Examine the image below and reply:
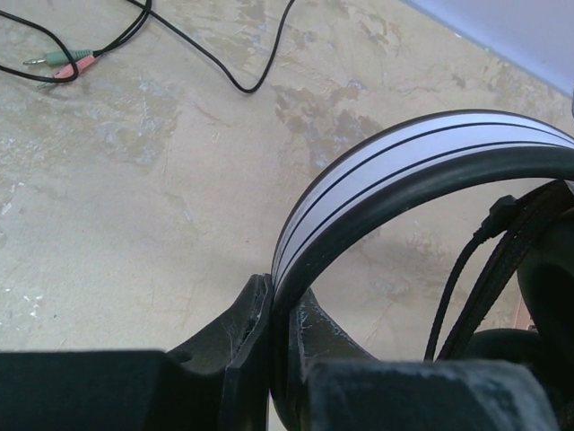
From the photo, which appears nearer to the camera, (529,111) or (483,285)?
(483,285)

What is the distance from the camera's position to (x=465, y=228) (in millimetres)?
430

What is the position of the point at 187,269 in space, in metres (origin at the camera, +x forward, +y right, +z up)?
(0.307, -0.078, -0.043)

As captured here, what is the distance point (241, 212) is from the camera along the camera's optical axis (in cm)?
33.3

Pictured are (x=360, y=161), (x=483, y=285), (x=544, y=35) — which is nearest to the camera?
(x=360, y=161)

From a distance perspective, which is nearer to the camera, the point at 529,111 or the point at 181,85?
the point at 181,85

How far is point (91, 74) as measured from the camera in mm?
308

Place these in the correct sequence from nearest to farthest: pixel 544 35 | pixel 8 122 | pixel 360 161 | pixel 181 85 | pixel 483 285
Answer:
pixel 360 161 → pixel 483 285 → pixel 8 122 → pixel 181 85 → pixel 544 35

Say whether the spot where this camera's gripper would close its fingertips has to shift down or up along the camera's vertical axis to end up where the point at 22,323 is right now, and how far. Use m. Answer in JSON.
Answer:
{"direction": "down", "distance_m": 0.045}

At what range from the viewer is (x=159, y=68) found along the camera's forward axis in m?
0.330

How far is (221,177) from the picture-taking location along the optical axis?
33.3 cm

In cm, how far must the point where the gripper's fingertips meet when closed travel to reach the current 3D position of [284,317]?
4.6

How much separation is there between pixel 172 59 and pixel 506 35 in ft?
1.485

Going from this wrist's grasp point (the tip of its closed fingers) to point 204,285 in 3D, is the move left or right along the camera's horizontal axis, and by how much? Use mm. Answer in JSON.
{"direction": "left", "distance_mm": 64}

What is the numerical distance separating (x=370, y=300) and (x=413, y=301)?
52 millimetres

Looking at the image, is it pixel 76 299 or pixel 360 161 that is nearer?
pixel 360 161

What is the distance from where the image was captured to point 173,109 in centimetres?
32.8

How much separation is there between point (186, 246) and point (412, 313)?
22.9cm

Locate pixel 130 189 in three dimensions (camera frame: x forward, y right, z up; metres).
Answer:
(0.302, -0.121, 0.020)

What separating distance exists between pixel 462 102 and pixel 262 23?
262 mm

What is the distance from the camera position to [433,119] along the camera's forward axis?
10.9 cm

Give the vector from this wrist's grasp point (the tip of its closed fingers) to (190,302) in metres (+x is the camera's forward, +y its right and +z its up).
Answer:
(0.155, -0.074, -0.041)

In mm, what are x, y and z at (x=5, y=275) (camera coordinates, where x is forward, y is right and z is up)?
(262, -187, -40)

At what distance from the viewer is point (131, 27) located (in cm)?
32.4

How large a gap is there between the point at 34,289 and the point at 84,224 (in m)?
0.054

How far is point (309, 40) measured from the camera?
39.8cm

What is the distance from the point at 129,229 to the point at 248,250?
95mm
